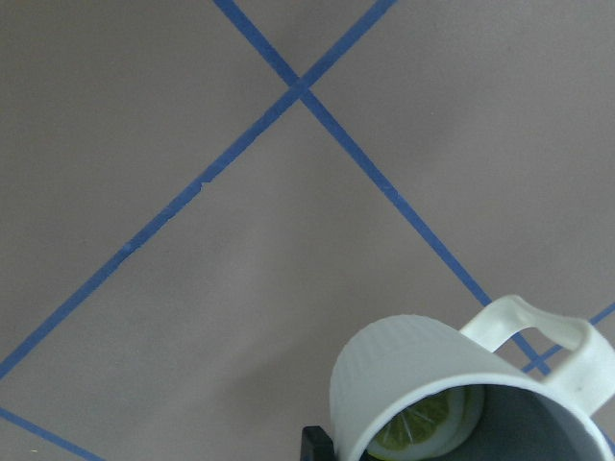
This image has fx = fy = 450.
<question>Say which is nearer to the lens: pixel <522, 203> or pixel <246, 104>.</question>
<answer>Pixel <246, 104>.</answer>
<question>Which of pixel <217, 77> and pixel <121, 423> is at the greater distance from the camera?</question>
<answer>Pixel <121, 423>.</answer>
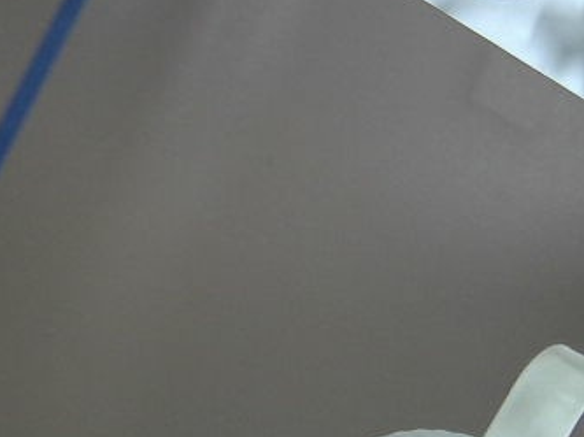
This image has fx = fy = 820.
<question>Which of pixel <49, 350> and pixel <532, 339> is at the greater distance from the camera?</question>
<answer>Pixel <532, 339>.</answer>
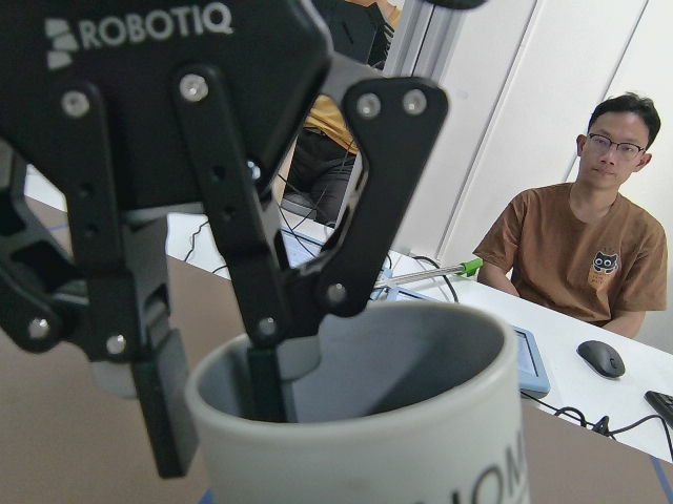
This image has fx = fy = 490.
<question>Which of pixel <452, 442> and pixel <572, 198> is at the greater distance from the camera?</question>
<answer>Pixel <572, 198>.</answer>
